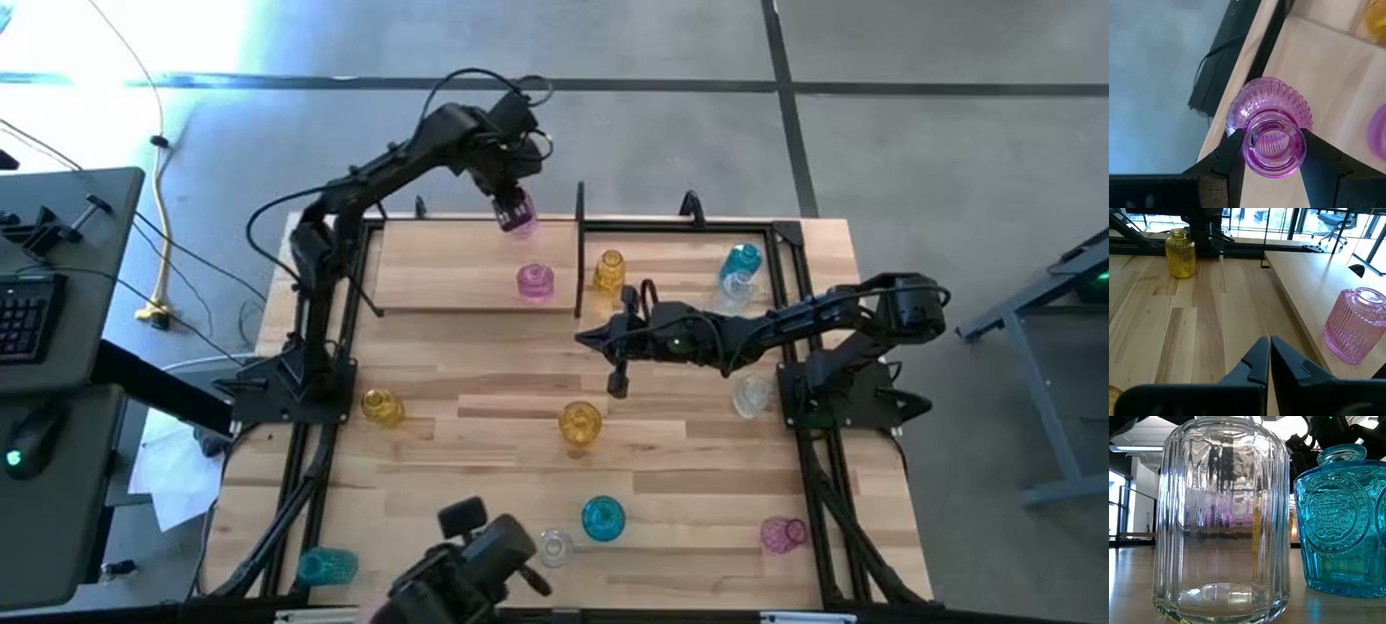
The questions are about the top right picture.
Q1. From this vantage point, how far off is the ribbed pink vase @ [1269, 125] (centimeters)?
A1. 9.0 centimeters

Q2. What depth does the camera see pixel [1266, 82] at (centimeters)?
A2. 11.6 centimeters

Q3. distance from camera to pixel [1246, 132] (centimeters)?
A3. 9.7 centimeters

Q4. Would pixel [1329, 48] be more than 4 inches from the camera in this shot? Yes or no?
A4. Yes

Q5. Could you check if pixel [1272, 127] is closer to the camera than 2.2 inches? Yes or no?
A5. No

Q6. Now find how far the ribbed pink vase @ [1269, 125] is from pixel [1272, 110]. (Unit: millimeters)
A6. 14 millimeters

